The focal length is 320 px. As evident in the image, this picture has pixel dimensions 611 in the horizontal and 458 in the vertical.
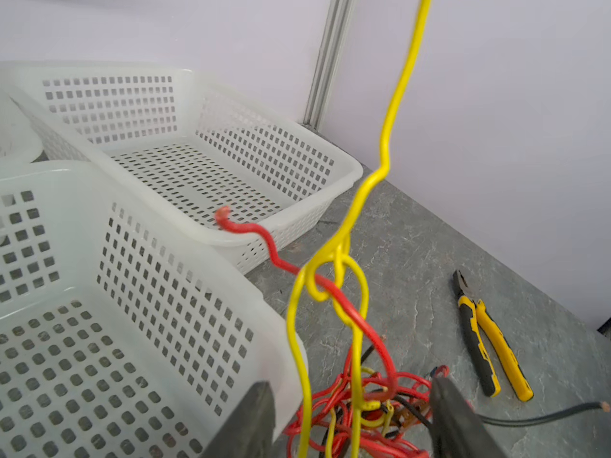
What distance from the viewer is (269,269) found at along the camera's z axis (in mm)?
399

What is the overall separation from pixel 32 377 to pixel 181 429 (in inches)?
4.34

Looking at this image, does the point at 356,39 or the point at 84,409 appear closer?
the point at 84,409

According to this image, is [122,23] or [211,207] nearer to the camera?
[211,207]

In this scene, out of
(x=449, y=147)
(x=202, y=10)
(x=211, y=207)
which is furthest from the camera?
(x=449, y=147)

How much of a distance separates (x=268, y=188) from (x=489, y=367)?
36.5cm

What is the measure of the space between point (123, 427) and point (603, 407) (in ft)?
1.545

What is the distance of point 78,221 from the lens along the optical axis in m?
0.300

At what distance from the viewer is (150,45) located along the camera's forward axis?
522mm

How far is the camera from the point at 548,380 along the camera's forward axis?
365 mm

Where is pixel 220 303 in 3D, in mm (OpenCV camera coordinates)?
(-58, 49, 242)

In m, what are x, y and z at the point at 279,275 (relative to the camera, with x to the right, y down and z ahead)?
(-0.028, 0.050, 0.393)

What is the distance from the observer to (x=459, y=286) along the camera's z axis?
43.6 centimetres

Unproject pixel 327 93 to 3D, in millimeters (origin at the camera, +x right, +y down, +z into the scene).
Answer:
(57, -311, 780)

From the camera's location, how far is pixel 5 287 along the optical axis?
0.284m

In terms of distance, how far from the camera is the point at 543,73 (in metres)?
0.475

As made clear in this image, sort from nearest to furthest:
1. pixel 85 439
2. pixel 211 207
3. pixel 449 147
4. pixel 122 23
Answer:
pixel 85 439 < pixel 211 207 < pixel 122 23 < pixel 449 147

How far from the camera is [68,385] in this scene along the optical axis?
263 mm

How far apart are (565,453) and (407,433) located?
176mm

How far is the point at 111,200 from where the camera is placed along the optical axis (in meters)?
0.285

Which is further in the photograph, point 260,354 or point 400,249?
point 400,249

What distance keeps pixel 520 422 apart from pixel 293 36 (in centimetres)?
71.2

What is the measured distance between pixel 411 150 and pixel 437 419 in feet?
2.156
